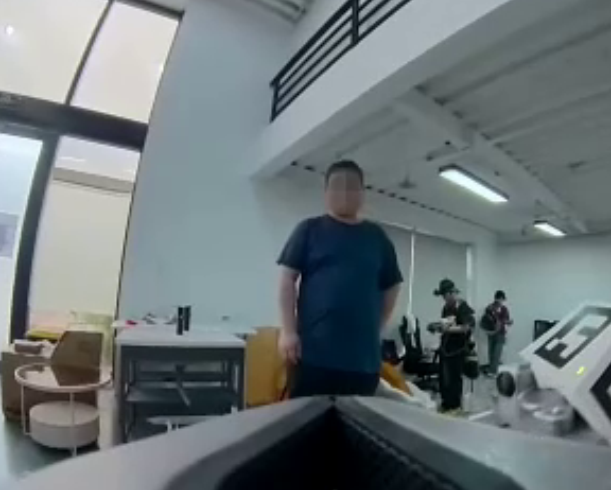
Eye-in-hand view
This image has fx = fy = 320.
Between the surface at (136, 274) and the surface at (457, 213), the one more in the foreground is the surface at (136, 274).
The real-world distance between the surface at (457, 213) and the surface at (136, 274) is approximately 452 centimeters.
From the viewpoint of this photo, the surface at (531, 238) is 497 centimeters away.
Seen from the camera, the surface at (287, 66) lies at a depth of 321 centimeters.
